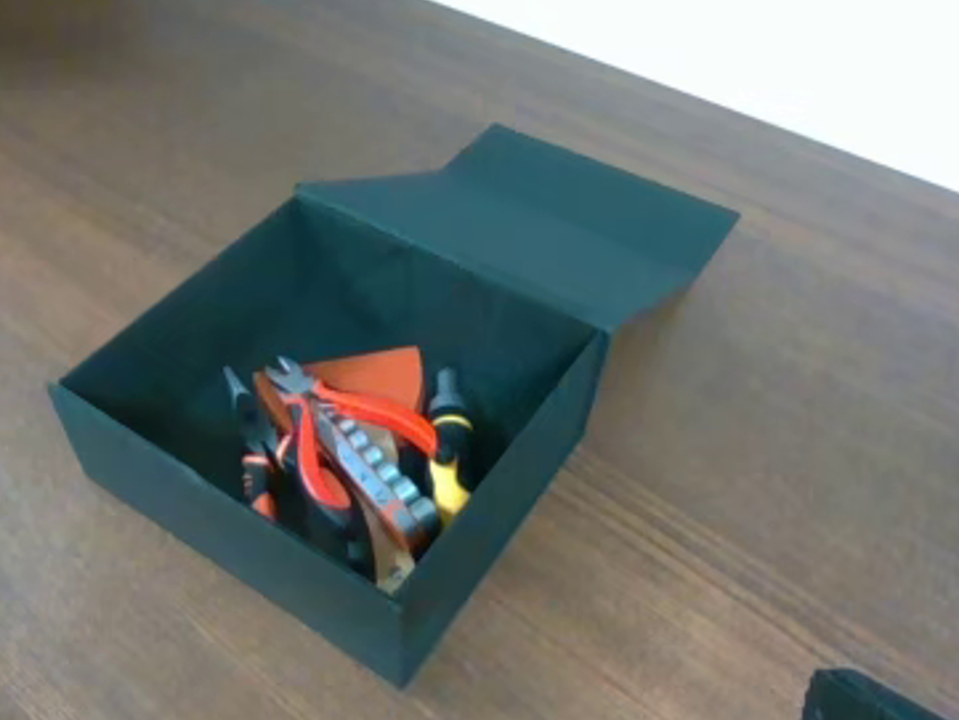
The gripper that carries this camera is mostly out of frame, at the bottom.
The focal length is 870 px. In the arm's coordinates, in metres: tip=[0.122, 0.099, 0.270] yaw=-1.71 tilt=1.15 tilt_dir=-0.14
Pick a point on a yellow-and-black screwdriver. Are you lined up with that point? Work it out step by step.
Yellow-and-black screwdriver: pixel (450, 415)
Where the gripper would land if lowered vertically: below the image
Error right in the image: about 0.034 m
Error up in the image: about 0.261 m
Image right, in the arm's axes = (cos(yaw), sin(yaw)) = (cos(-1.71), sin(-1.71)) = (-0.139, -0.990)
Image up, in the arm's axes = (-sin(yaw), cos(yaw)) = (0.990, -0.139)
Move = error right * image right + error up * image up = 0.034 * (-0.139, -0.990) + 0.261 * (0.990, -0.139) = (0.254, -0.070) m
Goal = tip + move = (0.122, 0.099) + (0.254, -0.070) = (0.376, 0.029) m
Length of the move = sqrt(0.254^2 + (-0.070)^2) = 0.263 m
Lined up (within 0.02 m)? 0.263 >= 0.02, so no
